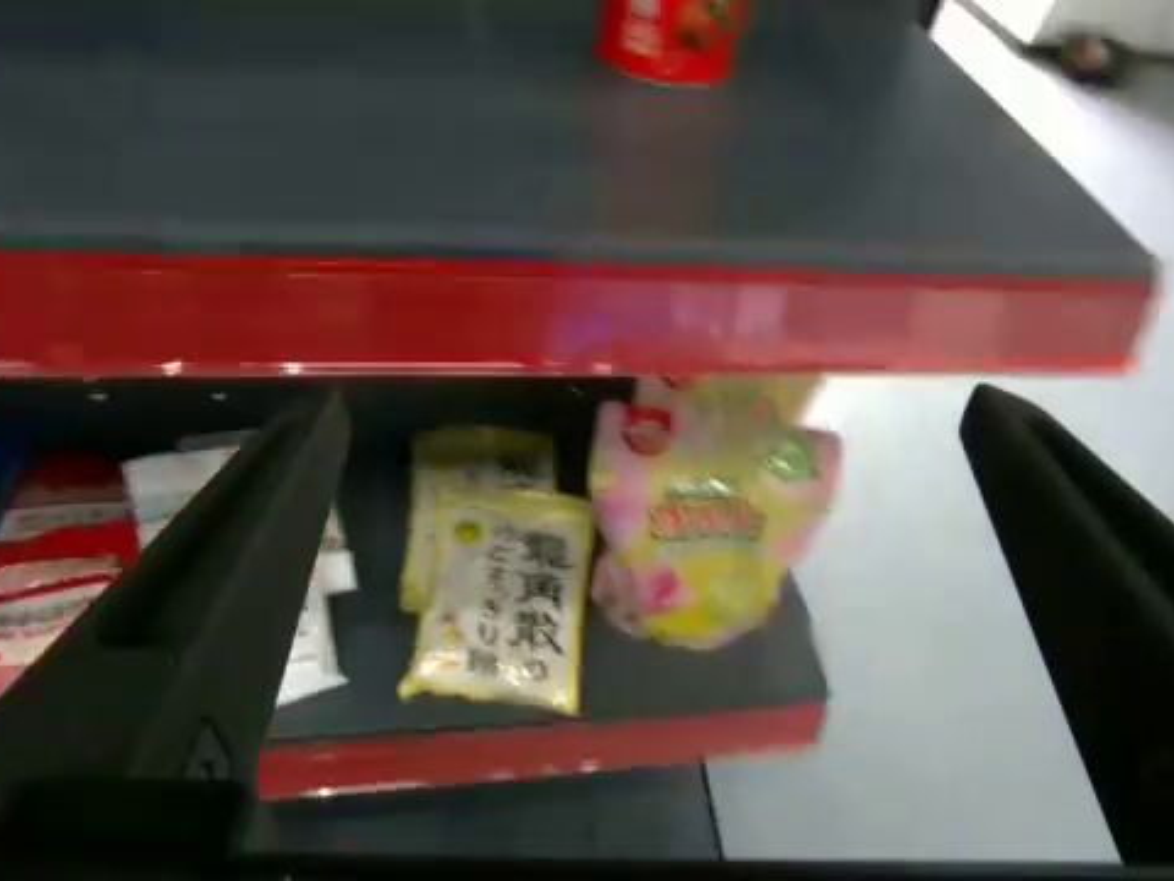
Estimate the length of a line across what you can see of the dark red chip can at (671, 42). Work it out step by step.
True size ~ 6.4 cm
Edges: (602, 42), (734, 42)
Size in pixels = 734 - 602 = 132 px
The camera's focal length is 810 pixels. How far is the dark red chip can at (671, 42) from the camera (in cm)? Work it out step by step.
Depth = focal length * true size / size in pixels = 810 * 6.4 / 132 = 39.3 cm
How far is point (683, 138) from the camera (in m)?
0.365
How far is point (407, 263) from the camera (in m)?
0.275
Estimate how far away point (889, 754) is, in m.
1.210
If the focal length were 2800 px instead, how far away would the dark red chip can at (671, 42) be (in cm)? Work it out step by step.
Depth = focal length * true size / size in pixels = 2800 * 6.4 / 132 = 135.8 cm
